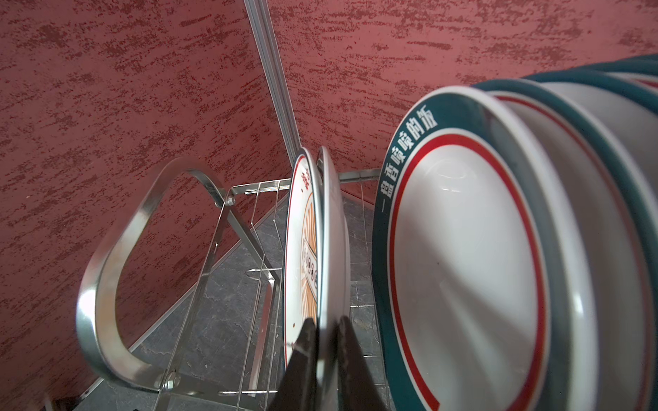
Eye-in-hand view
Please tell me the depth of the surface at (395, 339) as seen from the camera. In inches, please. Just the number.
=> 8
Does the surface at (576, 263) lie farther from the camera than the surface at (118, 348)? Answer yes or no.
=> no
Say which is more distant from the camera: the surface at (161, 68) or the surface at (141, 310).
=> surface at (141, 310)
